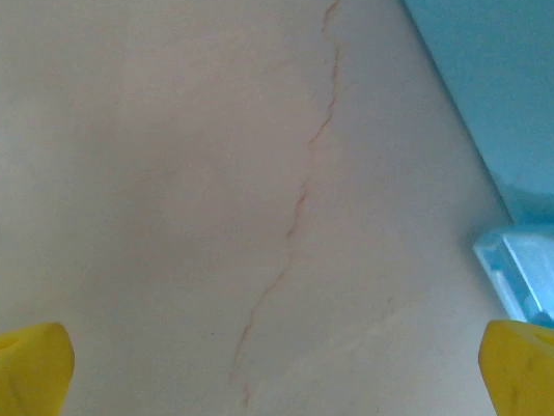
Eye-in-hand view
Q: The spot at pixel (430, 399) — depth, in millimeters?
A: The spot at pixel (430, 399) sits about 152 millimeters away.
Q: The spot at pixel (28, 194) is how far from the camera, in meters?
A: The depth is 0.10 meters.
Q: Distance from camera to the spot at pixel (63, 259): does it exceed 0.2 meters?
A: No
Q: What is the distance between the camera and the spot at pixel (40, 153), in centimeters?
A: It's roughly 10 centimeters from the lens.
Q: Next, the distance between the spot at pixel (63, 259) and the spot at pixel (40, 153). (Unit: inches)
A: It comes to 1 inch.
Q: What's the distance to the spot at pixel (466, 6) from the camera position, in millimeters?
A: The camera is 108 millimeters from the spot at pixel (466, 6).
